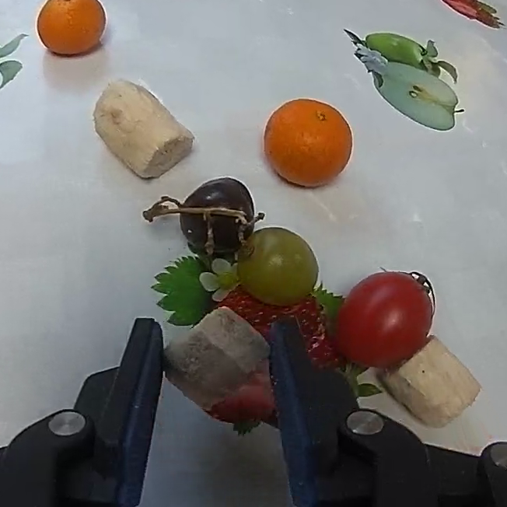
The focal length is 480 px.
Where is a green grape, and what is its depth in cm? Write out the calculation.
Position in the image: (277, 265)
Opposite edges: (241, 250), (316, 285)
Span in pixels = sqrt((316 - 241)**2 + (285 - 250)**2) = 83 px
Real span ~ 2.8 cm
Depth = focal length * real span / span in pixels = 480 * 2.8 / 83 = 16.2 cm
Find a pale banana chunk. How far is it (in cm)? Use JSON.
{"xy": [218, 352], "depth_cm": 10.9}
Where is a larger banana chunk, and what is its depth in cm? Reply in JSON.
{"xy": [143, 128], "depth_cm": 17.6}
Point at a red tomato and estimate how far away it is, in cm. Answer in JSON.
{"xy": [384, 319], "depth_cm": 14.0}
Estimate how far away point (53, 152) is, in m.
0.194
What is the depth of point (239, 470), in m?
0.131
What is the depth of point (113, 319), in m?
0.156
